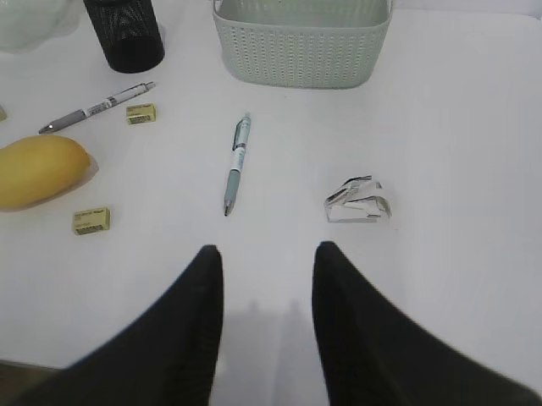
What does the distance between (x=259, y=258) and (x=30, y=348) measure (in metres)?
0.20

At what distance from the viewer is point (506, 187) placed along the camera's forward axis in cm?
41.4

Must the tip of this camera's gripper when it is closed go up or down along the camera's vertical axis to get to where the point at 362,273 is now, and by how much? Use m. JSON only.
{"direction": "down", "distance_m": 0.050}

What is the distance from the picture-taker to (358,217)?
396mm

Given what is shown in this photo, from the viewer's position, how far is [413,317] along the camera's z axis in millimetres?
338

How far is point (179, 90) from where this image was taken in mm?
522

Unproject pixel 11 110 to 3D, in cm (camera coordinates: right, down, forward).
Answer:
(-31.7, -9.3, 50.9)

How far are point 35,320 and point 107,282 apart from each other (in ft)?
0.20

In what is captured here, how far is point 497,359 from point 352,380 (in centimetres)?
30.2

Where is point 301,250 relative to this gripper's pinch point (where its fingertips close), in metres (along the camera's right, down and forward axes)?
(0.027, 0.032, 0.255)

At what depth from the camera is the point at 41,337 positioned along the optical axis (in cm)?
33.8

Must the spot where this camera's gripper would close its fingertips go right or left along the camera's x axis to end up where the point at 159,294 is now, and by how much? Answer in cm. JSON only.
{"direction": "left", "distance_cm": 9.5}

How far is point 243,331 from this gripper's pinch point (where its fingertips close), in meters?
0.23

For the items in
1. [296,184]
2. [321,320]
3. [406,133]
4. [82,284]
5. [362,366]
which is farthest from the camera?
[406,133]

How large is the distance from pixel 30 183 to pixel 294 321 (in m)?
0.27

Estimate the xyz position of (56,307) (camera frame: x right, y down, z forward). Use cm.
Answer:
(-18.2, 10.1, 35.3)

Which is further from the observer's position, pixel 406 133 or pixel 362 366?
pixel 406 133

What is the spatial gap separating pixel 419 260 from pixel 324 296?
29.3 centimetres

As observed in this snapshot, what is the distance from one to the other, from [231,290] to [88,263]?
13.4 cm

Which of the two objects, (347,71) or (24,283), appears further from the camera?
(347,71)

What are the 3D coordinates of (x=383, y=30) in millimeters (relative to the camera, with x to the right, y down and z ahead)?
(119, -169, 450)

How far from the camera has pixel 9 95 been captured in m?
0.53

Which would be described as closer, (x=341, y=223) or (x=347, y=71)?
(x=341, y=223)

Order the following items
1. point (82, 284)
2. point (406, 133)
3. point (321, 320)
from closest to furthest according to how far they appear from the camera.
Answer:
point (321, 320) → point (82, 284) → point (406, 133)

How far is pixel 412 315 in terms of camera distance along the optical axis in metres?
0.34

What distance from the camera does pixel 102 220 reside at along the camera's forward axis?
391 mm

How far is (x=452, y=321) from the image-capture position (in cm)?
33.5
